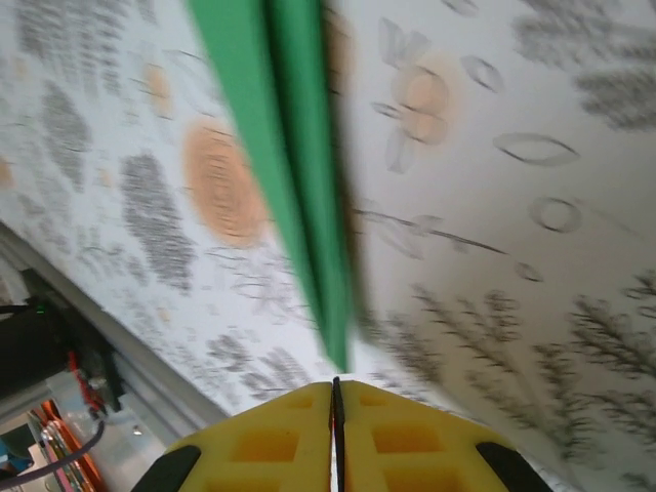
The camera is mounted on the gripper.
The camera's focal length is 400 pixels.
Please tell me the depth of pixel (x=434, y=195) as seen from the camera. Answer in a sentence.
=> It's 0.079m away.
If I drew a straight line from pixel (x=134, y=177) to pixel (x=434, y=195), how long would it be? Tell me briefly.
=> Around 0.138m.
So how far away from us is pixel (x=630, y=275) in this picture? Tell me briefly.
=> Close to 0.061m.
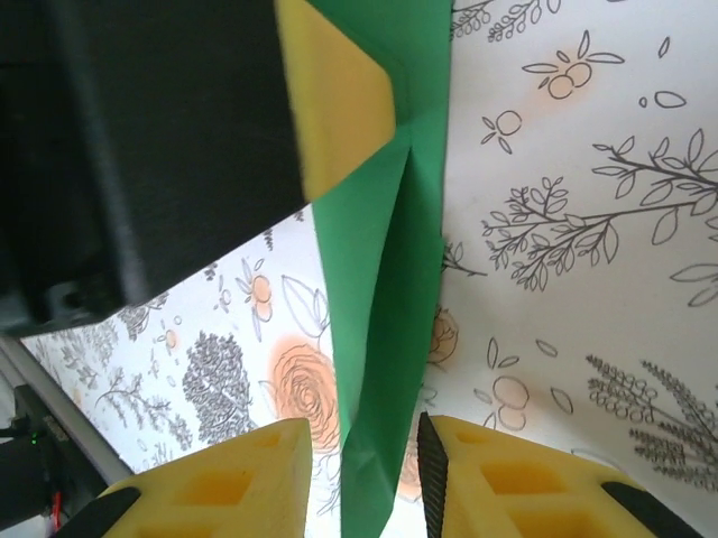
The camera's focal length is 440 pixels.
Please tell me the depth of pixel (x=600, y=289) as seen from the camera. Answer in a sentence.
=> It's 0.092m away.
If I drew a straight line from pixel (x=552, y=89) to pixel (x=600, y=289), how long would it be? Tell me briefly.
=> Around 0.044m.
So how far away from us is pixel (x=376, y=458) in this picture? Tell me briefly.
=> Close to 0.131m.
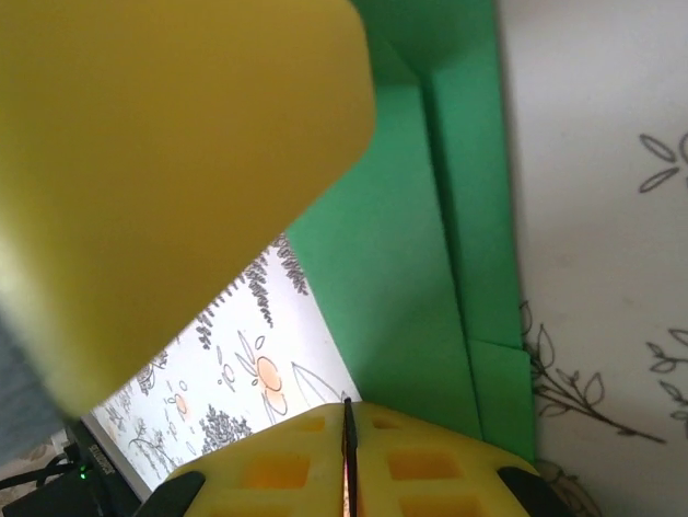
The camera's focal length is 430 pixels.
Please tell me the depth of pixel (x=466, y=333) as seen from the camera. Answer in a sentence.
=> It's 0.067m away.
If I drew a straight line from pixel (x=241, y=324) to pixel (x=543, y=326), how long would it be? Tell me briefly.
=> Around 0.085m.
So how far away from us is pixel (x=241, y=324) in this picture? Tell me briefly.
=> Close to 0.123m.
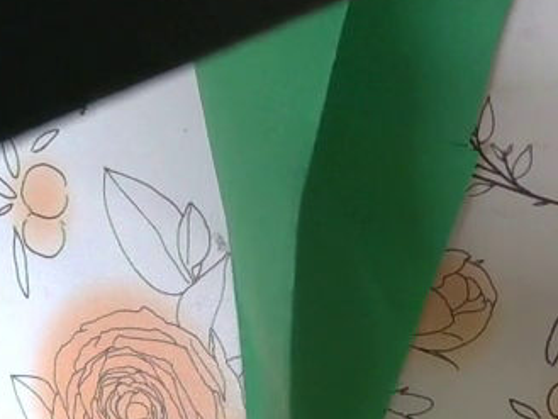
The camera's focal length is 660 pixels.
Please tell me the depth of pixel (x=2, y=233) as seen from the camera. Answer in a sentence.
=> It's 0.127m away.
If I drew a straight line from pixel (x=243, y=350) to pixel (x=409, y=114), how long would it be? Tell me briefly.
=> Around 0.048m.
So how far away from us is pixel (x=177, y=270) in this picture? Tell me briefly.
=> Close to 0.116m.
